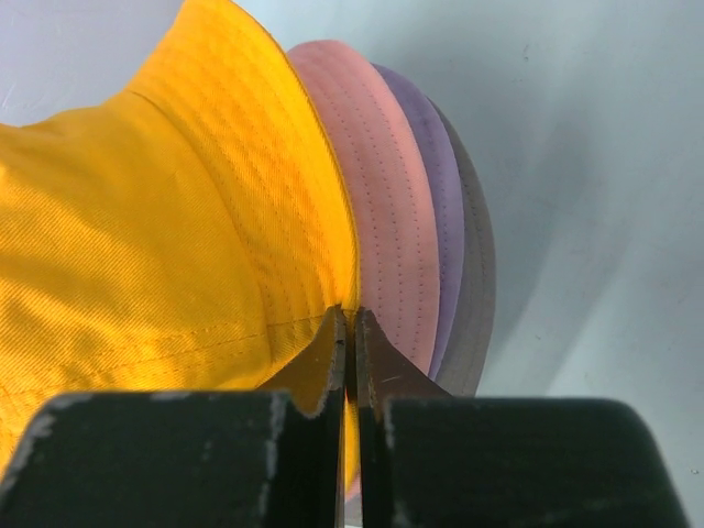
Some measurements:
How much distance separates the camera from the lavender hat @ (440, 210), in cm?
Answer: 15.9 cm.
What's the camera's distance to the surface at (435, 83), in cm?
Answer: 32.2 cm.
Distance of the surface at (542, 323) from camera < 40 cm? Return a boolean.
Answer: True
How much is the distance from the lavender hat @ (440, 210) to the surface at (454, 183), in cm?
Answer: 1.2 cm.
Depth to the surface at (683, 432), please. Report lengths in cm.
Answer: 20.5 cm.
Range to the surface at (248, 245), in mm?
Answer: 148 mm.
